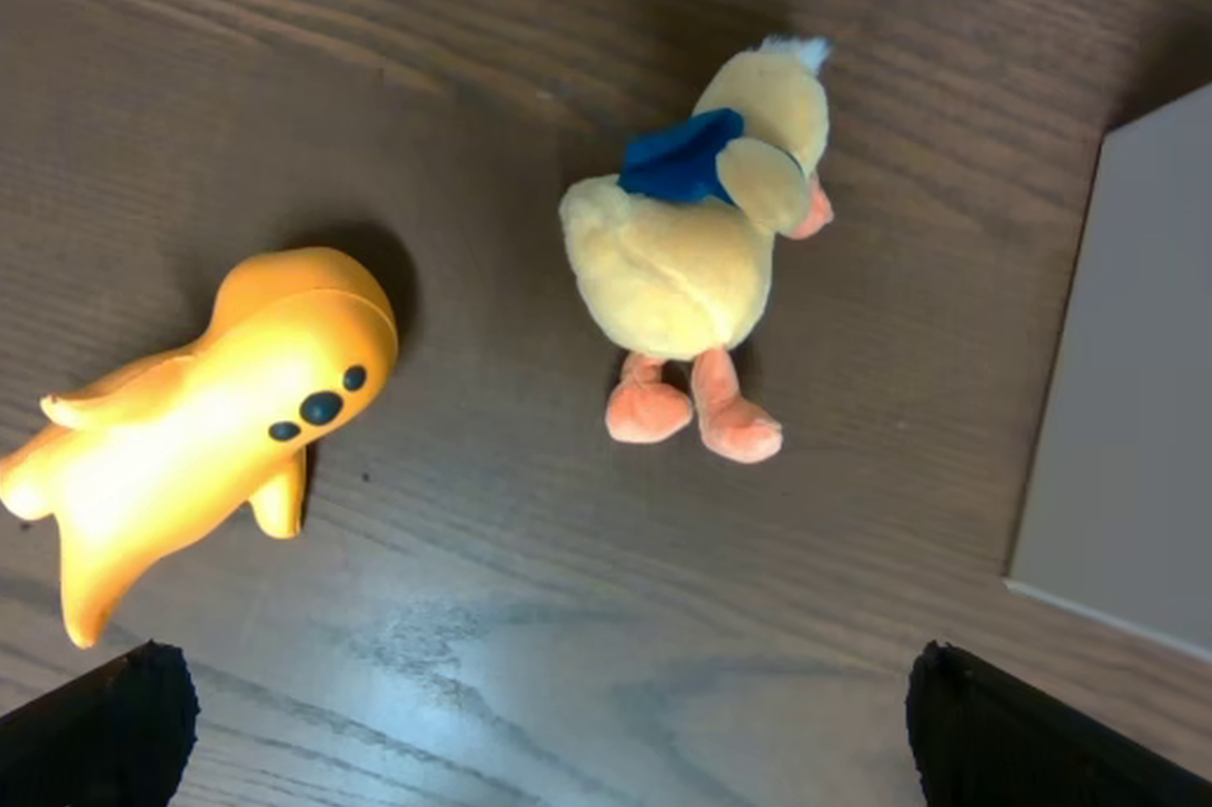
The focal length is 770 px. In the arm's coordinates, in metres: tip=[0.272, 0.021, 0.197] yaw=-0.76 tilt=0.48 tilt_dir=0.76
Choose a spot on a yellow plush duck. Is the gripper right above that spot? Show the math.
Yellow plush duck: at (674, 224)
Where the gripper would land: (525, 515)
Error right in the picture ≈ 0.046 m
Error up in the picture ≈ 0.099 m
Picture right, in the arm's axes = (cos(yaw), sin(yaw)) = (cos(-0.76), sin(-0.76)) = (0.725, -0.689)
Picture up, in the arm's axes = (-sin(yaw), cos(yaw)) = (0.689, 0.725)
Move = error right * picture right + error up * picture up = 0.046 * (0.725, -0.689) + 0.099 * (0.689, 0.725) = (0.102, 0.040) m
Goal = tip + move = (0.272, 0.021) + (0.102, 0.040) = (0.374, 0.061) m
Distance to move = sqrt(0.102^2 + 0.040^2) = 0.110 m
Lined up (within 0.02 m)? 0.110 >= 0.02, so no
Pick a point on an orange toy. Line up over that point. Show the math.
Orange toy: at (172, 443)
Where the gripper would land: (525, 515)
Error right in the picture ≈ -0.111 m
Error up in the picture ≈ 0.028 m
Picture right, in the arm's axes = (cos(yaw), sin(yaw)) = (cos(-0.76), sin(-0.76)) = (0.725, -0.689)
Picture up, in the arm's axes = (-sin(yaw), cos(yaw)) = (0.689, 0.725)
Move = error right * picture right + error up * picture up = -0.111 * (0.725, -0.689) + 0.028 * (0.689, 0.725) = (-0.061, 0.097) m
Goal = tip + move = (0.272, 0.021) + (-0.061, 0.097) = (0.211, 0.118) m
Distance to move = sqrt((-0.061)^2 + 0.097^2) = 0.115 m
Lined up to begin with (within 0.02 m)? 0.115 >= 0.02, so no
